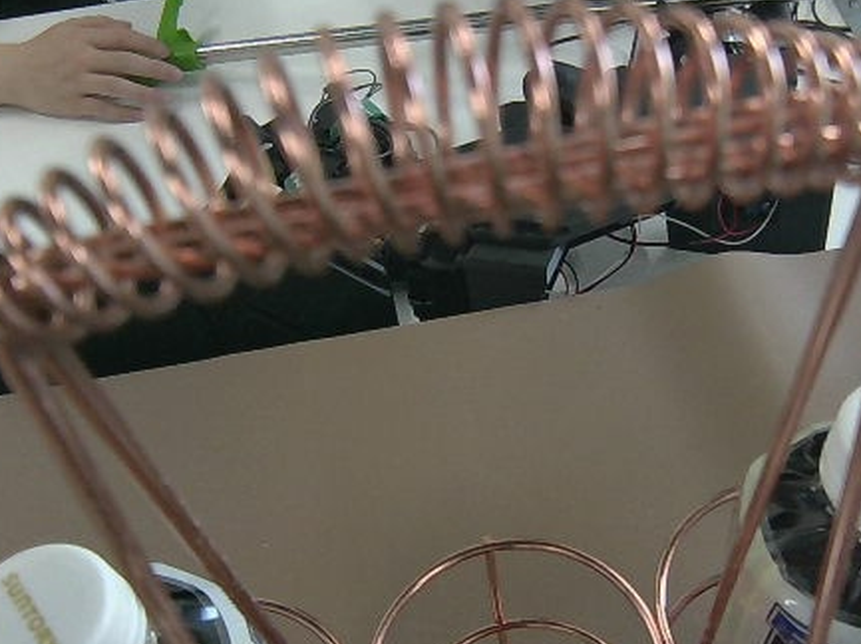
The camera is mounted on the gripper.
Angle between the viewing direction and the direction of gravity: 45°
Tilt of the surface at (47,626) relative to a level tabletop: 5°
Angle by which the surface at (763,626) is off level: 89°
